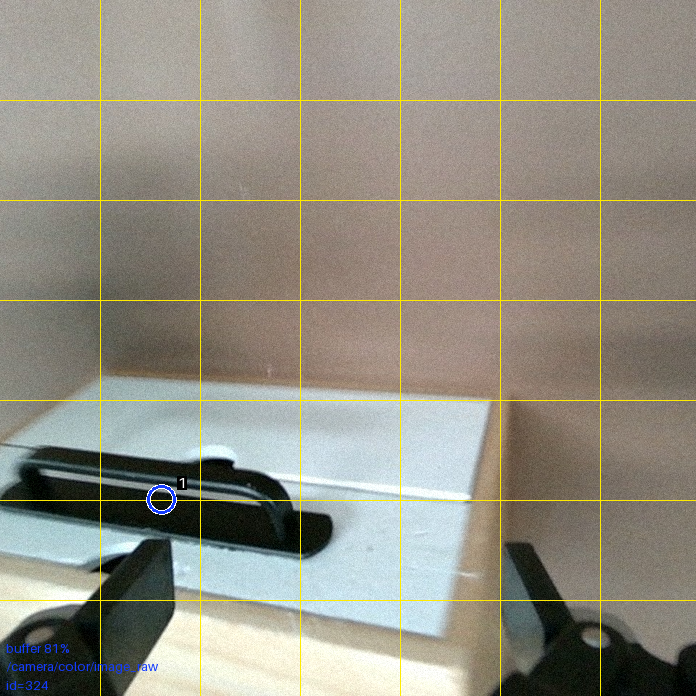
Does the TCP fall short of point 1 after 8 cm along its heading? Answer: yes
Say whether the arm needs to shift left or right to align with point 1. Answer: left
